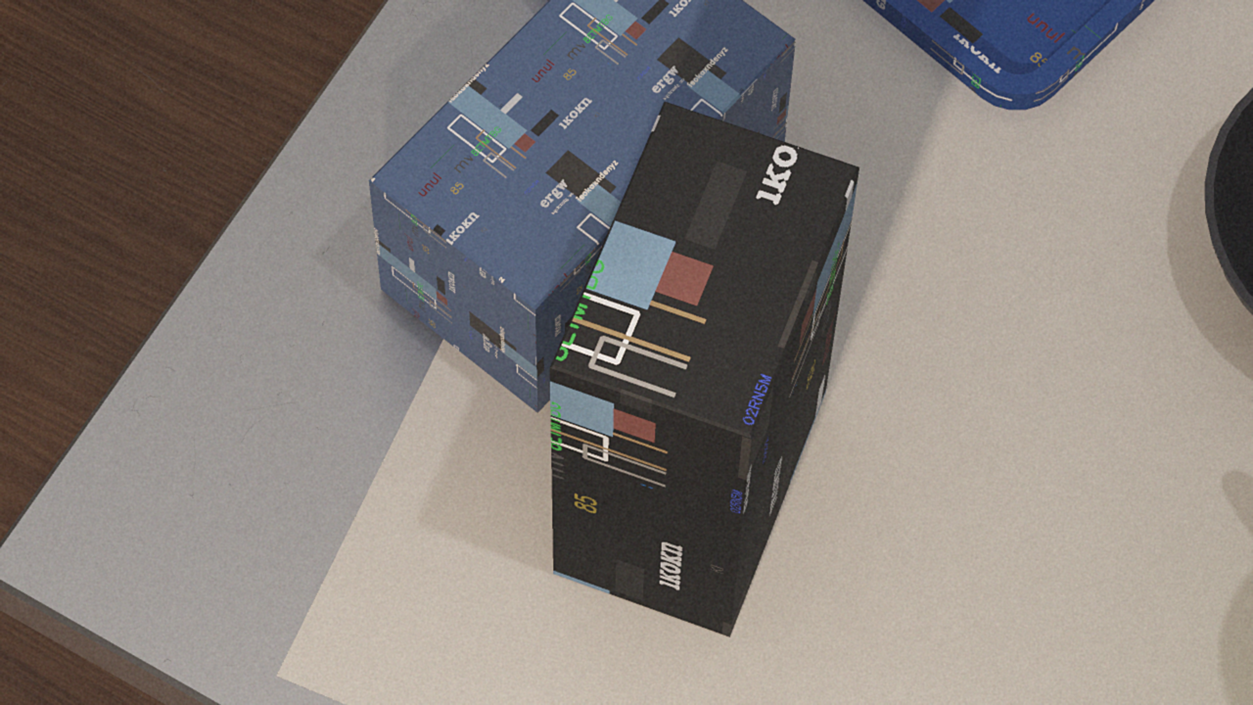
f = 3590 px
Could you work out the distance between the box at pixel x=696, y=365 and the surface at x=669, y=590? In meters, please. 0.137 m
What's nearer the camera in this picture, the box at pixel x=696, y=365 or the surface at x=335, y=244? The box at pixel x=696, y=365
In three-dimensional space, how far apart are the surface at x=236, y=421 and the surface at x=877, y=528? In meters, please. 0.212 m
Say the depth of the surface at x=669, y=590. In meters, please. 1.129 m
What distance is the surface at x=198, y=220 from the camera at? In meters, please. 2.146 m
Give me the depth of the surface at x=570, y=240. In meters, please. 1.117 m
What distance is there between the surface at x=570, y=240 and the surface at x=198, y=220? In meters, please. 1.057 m
